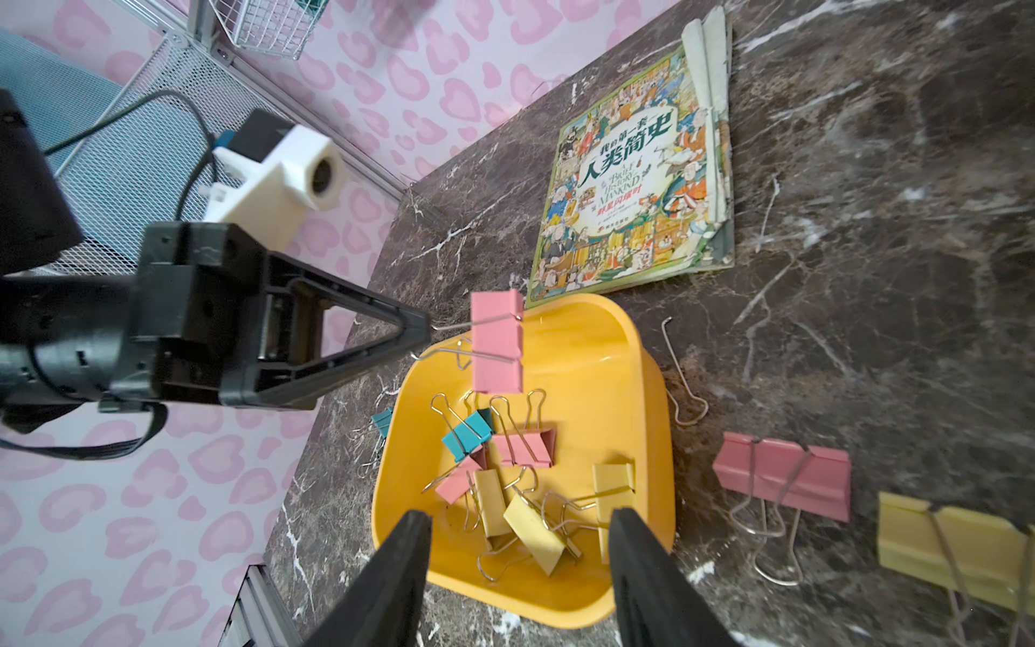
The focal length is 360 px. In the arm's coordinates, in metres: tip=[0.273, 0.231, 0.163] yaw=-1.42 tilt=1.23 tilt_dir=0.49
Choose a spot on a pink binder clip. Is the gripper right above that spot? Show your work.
Pink binder clip: pixel (496, 342)
Going straight down, the gripper lands at: (719, 569)
Gap right in the image ≈ -0.047 m
Gap up in the image ≈ 0.093 m
Image right, in the arm's axes = (cos(yaw), sin(yaw)) = (cos(-1.42), sin(-1.42)) = (0.150, -0.989)
Image up, in the arm's axes = (-sin(yaw), cos(yaw)) = (0.989, 0.150)
Move = gap right × image right + gap up × image up = -0.047 × (0.150, -0.989) + 0.093 × (0.989, 0.150) = (0.085, 0.060) m
Goal = tip + move = (0.273, 0.231) + (0.085, 0.060) = (0.358, 0.291) m
Length of the move = √(0.085² + 0.060²) = 0.104 m
Lined up (within 0.02 m)? 0.104 ≥ 0.02, so no
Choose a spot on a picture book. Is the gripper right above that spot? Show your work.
Picture book: pixel (633, 185)
Going straight down, the gripper lands at: (719, 569)
Gap right in the image ≈ 0.017 m (as if seen from straight overhead; perspective puts the point's pixel left of the landing spot)
Gap up in the image ≈ 0.265 m
Image right, in the arm's axes = (cos(yaw), sin(yaw)) = (cos(-1.42), sin(-1.42)) = (0.150, -0.989)
Image up, in the arm's axes = (-sin(yaw), cos(yaw)) = (0.989, 0.150)
Move = gap right × image right + gap up × image up = 0.017 × (0.150, -0.989) + 0.265 × (0.989, 0.150) = (0.265, 0.023) m
Goal = tip + move = (0.273, 0.231) + (0.265, 0.023) = (0.538, 0.254) m
Length of the move = √(0.265² + 0.023²) = 0.266 m
Lined up (within 0.02 m)? 0.266 ≥ 0.02, so no
